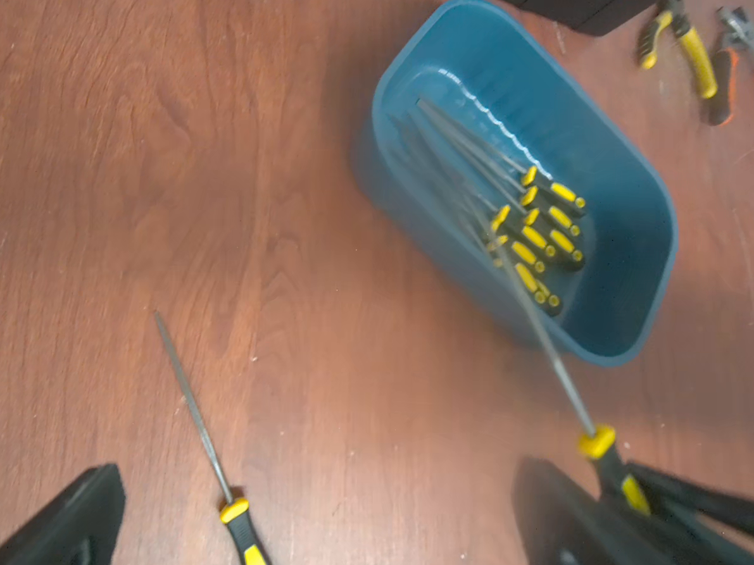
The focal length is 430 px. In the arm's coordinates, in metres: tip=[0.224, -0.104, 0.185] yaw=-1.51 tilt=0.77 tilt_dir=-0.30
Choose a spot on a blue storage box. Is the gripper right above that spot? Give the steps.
Blue storage box: at (472, 62)
Where the gripper would land: (229, 391)
Gap right in the picture ≈ 0.182 m
Gap up in the picture ≈ 0.237 m
Picture right, in the arm's axes = (cos(yaw), sin(yaw)) = (cos(-1.51), sin(-1.51)) = (0.061, -0.998)
Picture up, in the arm's axes = (-sin(yaw), cos(yaw)) = (0.998, 0.061)
Move = gap right × picture right + gap up × picture up = 0.182 × (0.061, -0.998) + 0.237 × (0.998, 0.061) = (0.248, -0.167) m
New position = tip + move = (0.224, -0.104) + (0.248, -0.167) = (0.472, -0.271) m
Distance to move = √(0.248² + (-0.167)²) = 0.299 m
Lined up (within 0.02 m)? 0.299 ≥ 0.02, so no
